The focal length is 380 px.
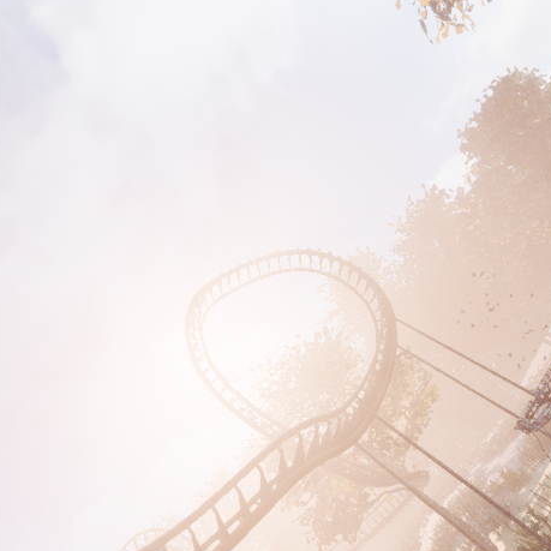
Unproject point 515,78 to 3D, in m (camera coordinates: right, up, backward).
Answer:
(35.92, 29.56, -59.22)

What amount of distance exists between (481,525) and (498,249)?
2083 inches

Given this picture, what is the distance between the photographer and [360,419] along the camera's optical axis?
18.4 metres

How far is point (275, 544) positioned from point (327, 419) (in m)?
50.9

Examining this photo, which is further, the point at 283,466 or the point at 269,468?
the point at 269,468

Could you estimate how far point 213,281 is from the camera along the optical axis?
28.4 m

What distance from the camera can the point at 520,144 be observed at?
59962mm

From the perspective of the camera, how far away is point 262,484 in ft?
41.9

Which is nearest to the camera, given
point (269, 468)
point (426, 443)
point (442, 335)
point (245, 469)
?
point (245, 469)

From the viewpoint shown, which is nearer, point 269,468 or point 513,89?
point 269,468

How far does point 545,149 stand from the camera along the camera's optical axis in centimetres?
6047

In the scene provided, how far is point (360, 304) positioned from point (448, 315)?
17377 millimetres

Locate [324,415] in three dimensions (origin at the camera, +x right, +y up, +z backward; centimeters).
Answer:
(197, -574, -1577)

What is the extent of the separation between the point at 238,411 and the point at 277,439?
11865 mm

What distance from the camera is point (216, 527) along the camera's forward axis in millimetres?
65371

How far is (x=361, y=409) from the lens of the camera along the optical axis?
18.2m

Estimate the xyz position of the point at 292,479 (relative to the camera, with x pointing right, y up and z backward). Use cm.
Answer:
(55, -707, -1334)

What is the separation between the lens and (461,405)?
65094 millimetres

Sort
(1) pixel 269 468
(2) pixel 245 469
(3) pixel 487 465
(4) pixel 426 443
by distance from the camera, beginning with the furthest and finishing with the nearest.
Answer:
(4) pixel 426 443 > (3) pixel 487 465 > (1) pixel 269 468 > (2) pixel 245 469

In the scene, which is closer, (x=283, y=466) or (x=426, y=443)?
(x=283, y=466)

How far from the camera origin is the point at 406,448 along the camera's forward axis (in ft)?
102

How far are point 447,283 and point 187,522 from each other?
209 ft

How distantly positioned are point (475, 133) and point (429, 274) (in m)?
31.1
